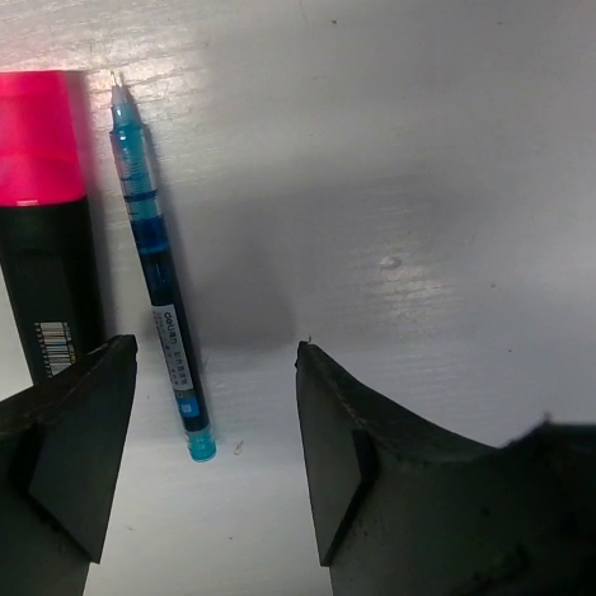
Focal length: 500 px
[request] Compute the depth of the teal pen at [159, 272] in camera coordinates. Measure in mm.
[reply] 145 mm
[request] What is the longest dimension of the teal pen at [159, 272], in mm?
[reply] 122 mm
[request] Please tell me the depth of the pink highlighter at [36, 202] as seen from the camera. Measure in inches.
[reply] 5.1 in
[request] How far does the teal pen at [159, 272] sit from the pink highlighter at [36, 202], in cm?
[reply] 3.8 cm
